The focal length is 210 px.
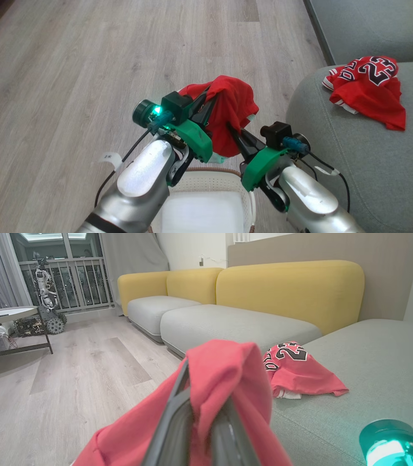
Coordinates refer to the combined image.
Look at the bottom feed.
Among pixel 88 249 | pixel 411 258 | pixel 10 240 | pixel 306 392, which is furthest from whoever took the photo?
pixel 88 249

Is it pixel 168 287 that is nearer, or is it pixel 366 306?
pixel 366 306

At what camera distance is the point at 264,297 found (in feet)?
4.93

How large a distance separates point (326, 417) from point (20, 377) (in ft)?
6.76

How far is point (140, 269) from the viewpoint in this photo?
3.49 m

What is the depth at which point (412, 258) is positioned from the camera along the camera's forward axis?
103.3 cm

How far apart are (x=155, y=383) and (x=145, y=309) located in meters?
1.08

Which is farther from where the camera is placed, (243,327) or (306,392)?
(243,327)

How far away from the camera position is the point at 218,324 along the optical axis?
122.0 centimetres

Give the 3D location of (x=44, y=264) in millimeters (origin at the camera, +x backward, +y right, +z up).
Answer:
(-2722, -2278, 1183)

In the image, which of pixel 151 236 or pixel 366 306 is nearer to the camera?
pixel 366 306

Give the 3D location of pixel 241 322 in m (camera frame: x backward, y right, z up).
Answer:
(-1.192, 0.201, 0.159)

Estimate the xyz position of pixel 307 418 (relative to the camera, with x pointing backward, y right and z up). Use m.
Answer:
(-0.479, 0.232, -0.160)

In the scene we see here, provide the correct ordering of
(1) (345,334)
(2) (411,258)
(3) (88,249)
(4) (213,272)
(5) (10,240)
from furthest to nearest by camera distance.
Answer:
(3) (88,249) > (5) (10,240) > (4) (213,272) > (2) (411,258) > (1) (345,334)

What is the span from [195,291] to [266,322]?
1.36 meters

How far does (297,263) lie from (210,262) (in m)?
1.45

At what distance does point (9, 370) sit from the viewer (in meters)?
1.70

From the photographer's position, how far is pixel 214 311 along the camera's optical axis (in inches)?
58.84

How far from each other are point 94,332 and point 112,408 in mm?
1900

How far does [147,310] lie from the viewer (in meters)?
2.06

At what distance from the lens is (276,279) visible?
138.7 cm

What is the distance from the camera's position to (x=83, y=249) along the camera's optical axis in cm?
337.7

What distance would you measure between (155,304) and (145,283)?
95.7cm
